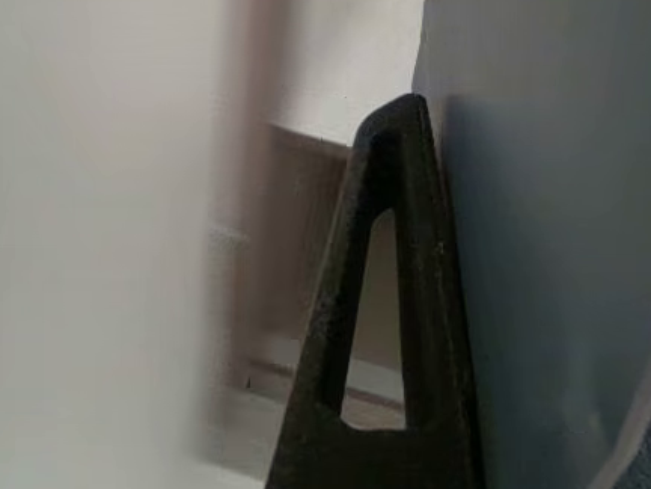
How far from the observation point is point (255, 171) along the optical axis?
1.06m

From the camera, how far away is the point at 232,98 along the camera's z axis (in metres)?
0.95

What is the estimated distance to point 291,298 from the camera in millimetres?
1328

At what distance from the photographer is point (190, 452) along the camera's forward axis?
3.767 feet

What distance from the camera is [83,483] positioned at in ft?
2.57

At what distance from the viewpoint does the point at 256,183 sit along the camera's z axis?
1.07m

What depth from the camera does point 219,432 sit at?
122.2 centimetres
